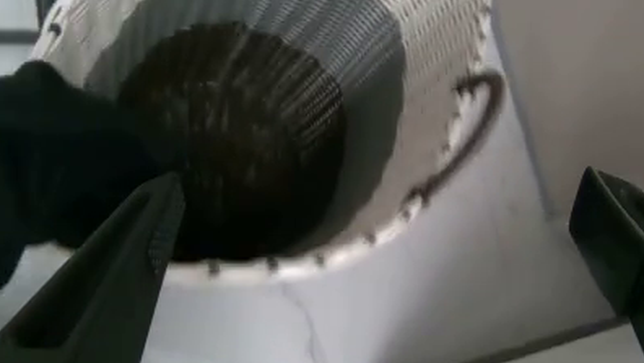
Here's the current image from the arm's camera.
Q1. The point at (285, 328) is how far from the camera (cm)? Roughly is fine. Format: JSON
A1. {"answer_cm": 87}

Q2. the point at (443, 174) vs the point at (135, 5), which is further away
Format: JSON
A2. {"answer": "point at (135, 5)"}

Q3. the depth at the point at (142, 65) (cm)? Roughly is fine. Format: JSON
A3. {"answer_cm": 70}

Q4. Which is nearest the camera out of the point at (448, 91) and the point at (195, 210)? Format: JSON
A4. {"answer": "point at (448, 91)"}

Q5. Could you tell me how far apart the point at (448, 91) and the point at (443, 174) really are (cm)? Roughly is fine. Format: JSON
A5. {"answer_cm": 15}

